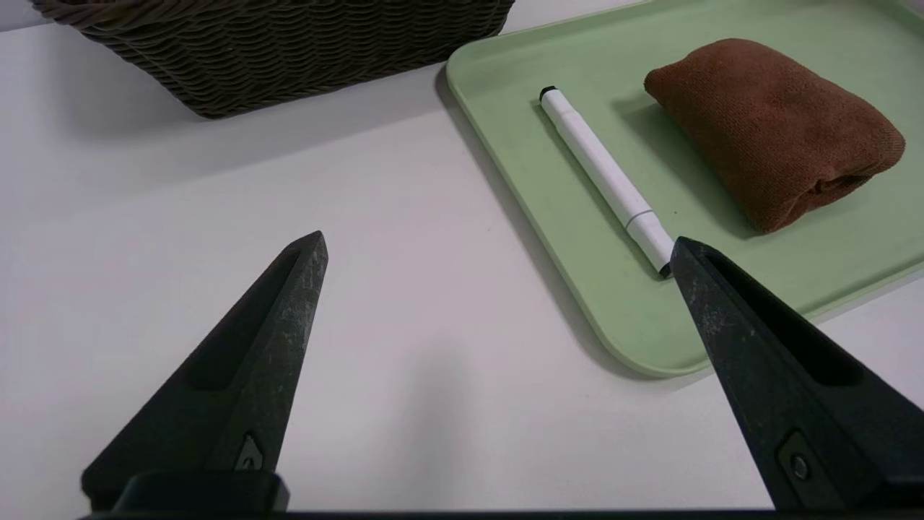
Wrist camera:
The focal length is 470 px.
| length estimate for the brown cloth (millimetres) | 117 |
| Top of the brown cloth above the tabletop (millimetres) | 58 |
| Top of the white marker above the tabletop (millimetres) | 18 |
